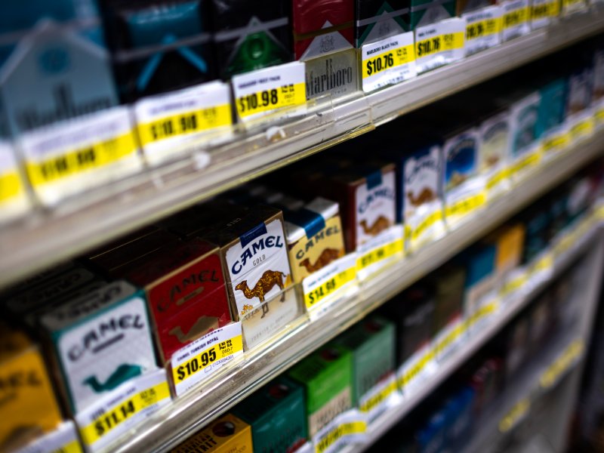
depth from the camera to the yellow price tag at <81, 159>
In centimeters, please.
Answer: It's roughly 39.3 centimeters from the lens.
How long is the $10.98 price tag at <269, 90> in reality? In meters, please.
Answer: It's 0.042 meters long.
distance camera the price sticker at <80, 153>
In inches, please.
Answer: Depth: 15.4 inches.
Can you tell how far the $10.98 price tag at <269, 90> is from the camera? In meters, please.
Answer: It's about 0.471 meters away.
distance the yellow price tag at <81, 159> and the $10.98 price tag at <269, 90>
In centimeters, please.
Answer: Around 12.6 centimeters.
